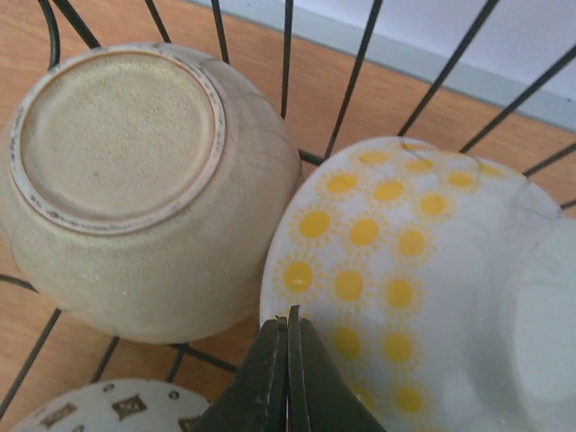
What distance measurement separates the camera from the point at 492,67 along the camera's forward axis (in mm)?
213

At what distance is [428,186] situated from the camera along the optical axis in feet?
0.311

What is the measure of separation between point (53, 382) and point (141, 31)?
0.628 feet

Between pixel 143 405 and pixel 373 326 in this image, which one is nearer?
pixel 373 326

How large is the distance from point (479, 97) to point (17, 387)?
0.280 m

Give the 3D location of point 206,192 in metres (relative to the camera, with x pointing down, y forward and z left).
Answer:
(-0.006, 0.094, 0.021)

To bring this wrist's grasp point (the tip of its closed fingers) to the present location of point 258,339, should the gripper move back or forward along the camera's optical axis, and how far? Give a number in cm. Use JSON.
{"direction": "back", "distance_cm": 1.9}

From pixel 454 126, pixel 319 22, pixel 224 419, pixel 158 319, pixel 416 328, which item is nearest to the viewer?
pixel 224 419

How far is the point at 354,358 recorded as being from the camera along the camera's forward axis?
0.086 m

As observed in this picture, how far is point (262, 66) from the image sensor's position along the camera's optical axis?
0.204 meters

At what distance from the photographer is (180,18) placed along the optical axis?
21.2cm

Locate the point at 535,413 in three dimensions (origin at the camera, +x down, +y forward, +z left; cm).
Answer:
(4.3, 7.4, -5.3)

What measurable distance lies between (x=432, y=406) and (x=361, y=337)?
2.1 cm

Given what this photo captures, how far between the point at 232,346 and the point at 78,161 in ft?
0.344

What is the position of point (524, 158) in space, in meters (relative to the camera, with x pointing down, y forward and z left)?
(-0.030, 0.193, -0.132)

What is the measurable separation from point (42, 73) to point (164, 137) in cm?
15.7

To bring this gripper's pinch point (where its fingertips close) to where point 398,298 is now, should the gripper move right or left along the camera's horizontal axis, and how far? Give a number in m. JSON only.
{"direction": "right", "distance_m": 0.026}

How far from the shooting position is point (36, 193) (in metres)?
0.092

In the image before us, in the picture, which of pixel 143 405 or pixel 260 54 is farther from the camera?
pixel 260 54

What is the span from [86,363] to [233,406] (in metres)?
0.138

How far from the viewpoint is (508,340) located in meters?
0.075

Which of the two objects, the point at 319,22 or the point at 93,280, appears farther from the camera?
the point at 319,22

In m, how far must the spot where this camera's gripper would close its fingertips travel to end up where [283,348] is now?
0.022

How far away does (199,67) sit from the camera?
104mm

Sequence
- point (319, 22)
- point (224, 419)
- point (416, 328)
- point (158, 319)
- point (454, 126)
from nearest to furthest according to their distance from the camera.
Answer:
1. point (224, 419)
2. point (416, 328)
3. point (158, 319)
4. point (454, 126)
5. point (319, 22)

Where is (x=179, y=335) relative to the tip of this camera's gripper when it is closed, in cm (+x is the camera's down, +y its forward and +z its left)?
(0.6, 2.1, 3.6)

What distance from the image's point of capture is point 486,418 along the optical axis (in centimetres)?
7.7
